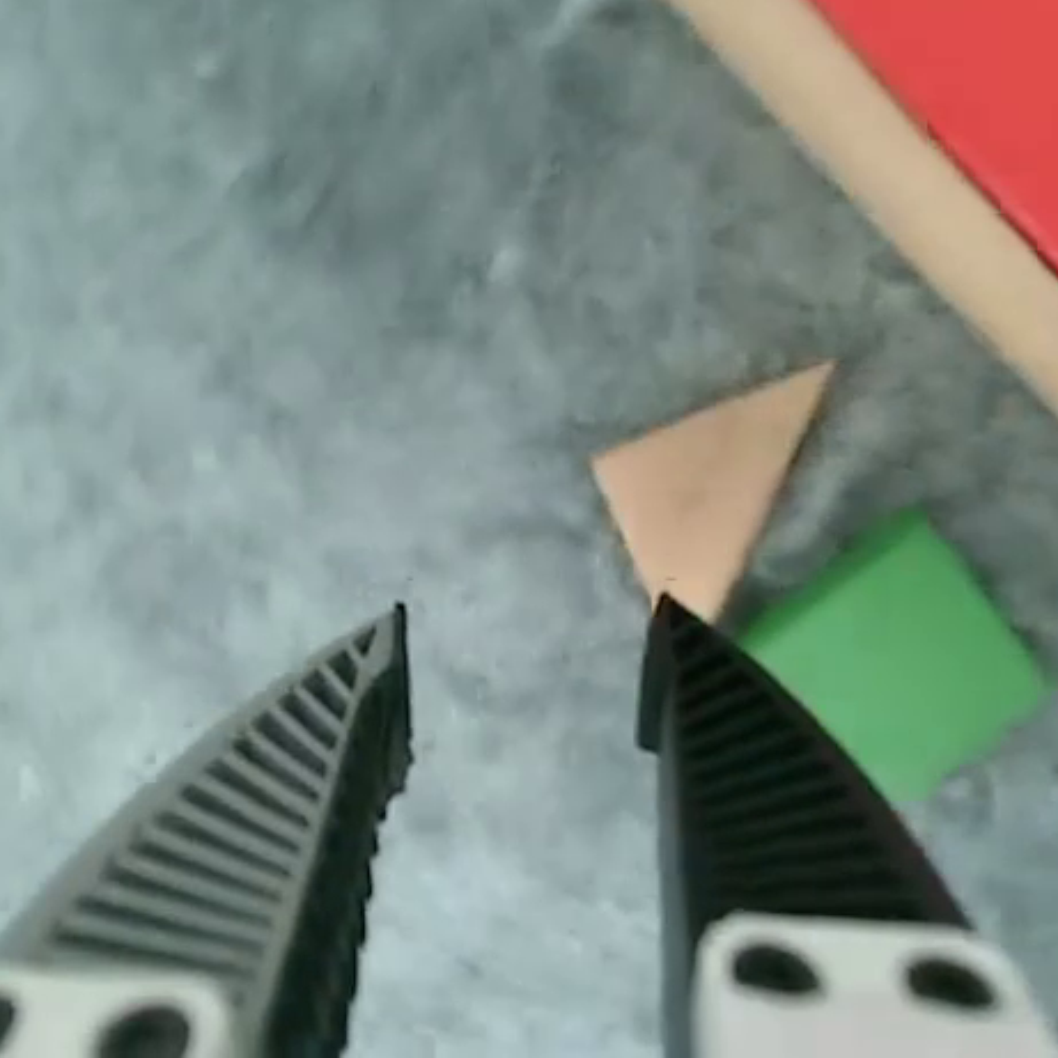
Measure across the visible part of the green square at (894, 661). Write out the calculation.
Physical size ≈ 3.7 cm
Endpoints: (825, 570), (969, 761)
Apparent size = √((969 - 825)² + (761 - 570)²) = 239 px
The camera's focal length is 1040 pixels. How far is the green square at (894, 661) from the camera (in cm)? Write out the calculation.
Distance from the camera = focal length × physical size / apparent size = 1040 × 3.7 / 239 = 16.1 cm
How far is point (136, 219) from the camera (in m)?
0.153
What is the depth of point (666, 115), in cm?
14.6
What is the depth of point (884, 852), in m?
0.083
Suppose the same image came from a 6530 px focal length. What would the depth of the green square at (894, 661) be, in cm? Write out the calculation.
Distance from the camera = focal length × physical size / apparent size = 6530 × 3.7 / 239 = 101.1 cm
